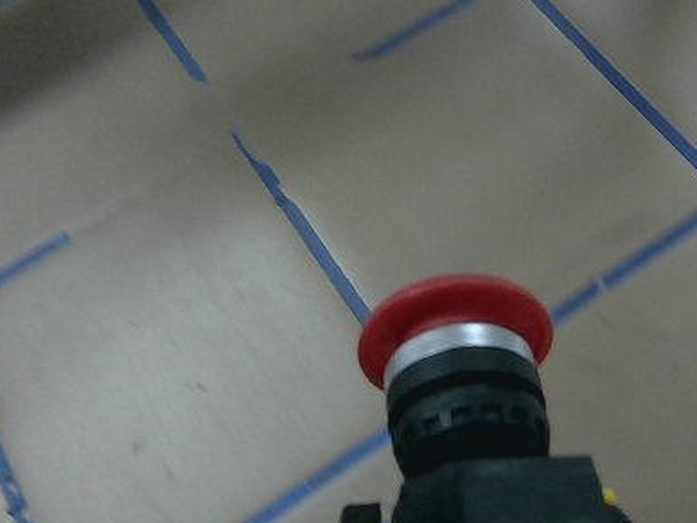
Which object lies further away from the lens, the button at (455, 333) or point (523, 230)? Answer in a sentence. As for the button at (455, 333) and point (523, 230), the farther away is point (523, 230).
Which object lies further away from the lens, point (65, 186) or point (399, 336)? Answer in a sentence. As for point (65, 186) and point (399, 336), the farther away is point (65, 186).
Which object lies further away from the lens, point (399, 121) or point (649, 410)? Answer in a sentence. As for point (399, 121) and point (649, 410), the farther away is point (399, 121).
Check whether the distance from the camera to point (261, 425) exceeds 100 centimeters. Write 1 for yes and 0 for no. 0
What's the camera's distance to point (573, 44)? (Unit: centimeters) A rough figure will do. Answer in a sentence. Point (573, 44) is at a depth of 59 centimeters.
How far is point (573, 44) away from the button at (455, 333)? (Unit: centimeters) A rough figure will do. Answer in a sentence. The distance separating point (573, 44) and the button at (455, 333) is roughly 46 centimeters.
